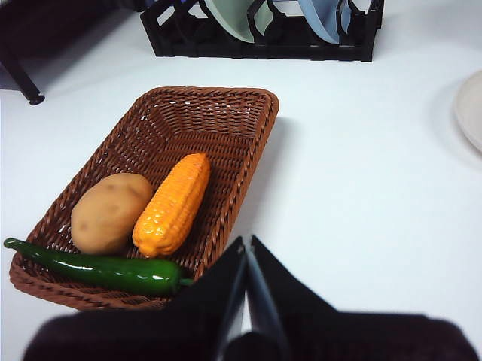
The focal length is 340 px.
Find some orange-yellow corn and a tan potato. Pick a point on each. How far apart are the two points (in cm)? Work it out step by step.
Orange-yellow corn: pixel (173, 203), depth ≈ 32.4 cm
Tan potato: pixel (109, 212), depth ≈ 32.5 cm
Difference in the image plane ≈ 6.1 cm
Depth difference = 32.5 - 32.4 = 0.1 cm
Total distance = √(difference in the image plane² + depth difference²) = √(6.1² + 0.1²) = 6.1 cm
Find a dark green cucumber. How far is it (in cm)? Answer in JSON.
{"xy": [98, 269], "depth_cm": 30.8}
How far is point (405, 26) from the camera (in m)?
0.58
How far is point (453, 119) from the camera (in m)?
0.42
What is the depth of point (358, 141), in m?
0.42
